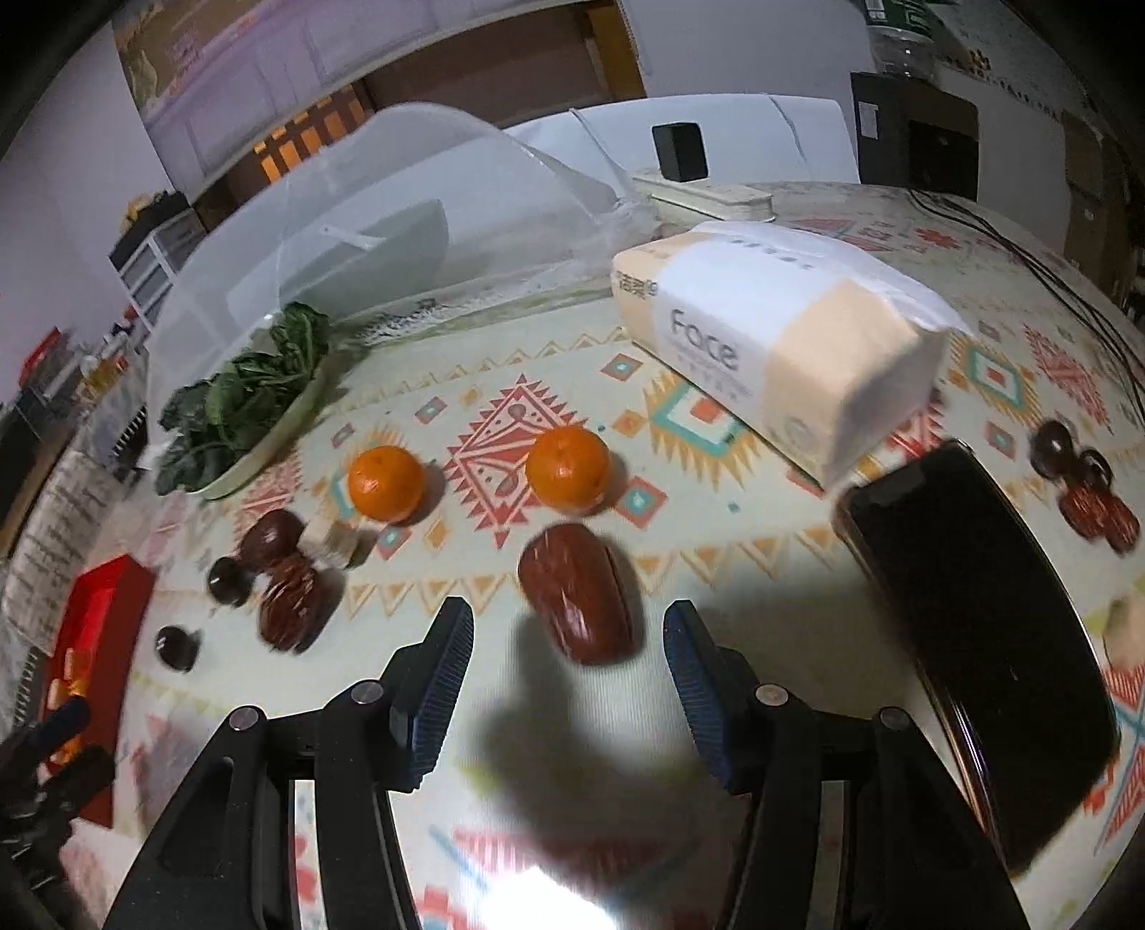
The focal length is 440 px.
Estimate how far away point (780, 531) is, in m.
0.144
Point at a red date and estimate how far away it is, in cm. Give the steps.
Pixel: (579, 598)
Edges: (551, 526), (597, 664)
Size in the image = √((597 − 551)² + (664 − 526)²) = 145 px
True size ≈ 4.4 cm
Distance = focal length × true size / size in the image = 440 × 4.4 / 145 = 13.4 cm
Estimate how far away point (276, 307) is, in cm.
28.6
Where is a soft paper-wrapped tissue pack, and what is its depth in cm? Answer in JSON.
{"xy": [780, 343], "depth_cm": 12.6}
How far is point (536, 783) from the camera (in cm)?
11.4
